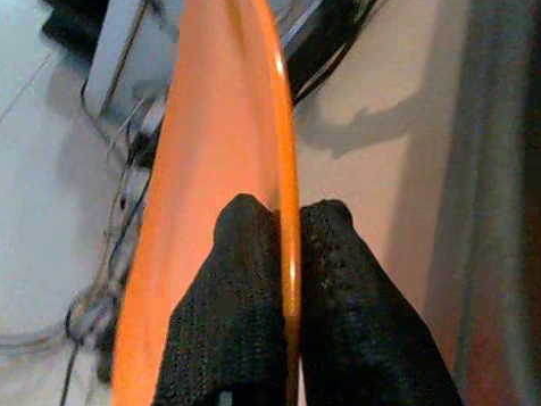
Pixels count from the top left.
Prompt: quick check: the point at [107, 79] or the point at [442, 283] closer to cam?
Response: the point at [442, 283]

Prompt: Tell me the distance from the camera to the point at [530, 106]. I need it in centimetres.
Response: about 20.5 centimetres

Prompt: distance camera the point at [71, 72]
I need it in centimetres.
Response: about 77.4 centimetres

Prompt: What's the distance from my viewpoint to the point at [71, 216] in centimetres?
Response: about 72.0 centimetres

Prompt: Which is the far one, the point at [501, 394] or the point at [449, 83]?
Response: the point at [449, 83]

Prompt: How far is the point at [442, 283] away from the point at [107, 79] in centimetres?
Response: about 62.7 centimetres

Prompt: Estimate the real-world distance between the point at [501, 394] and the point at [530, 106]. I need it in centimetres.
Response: about 12.7 centimetres

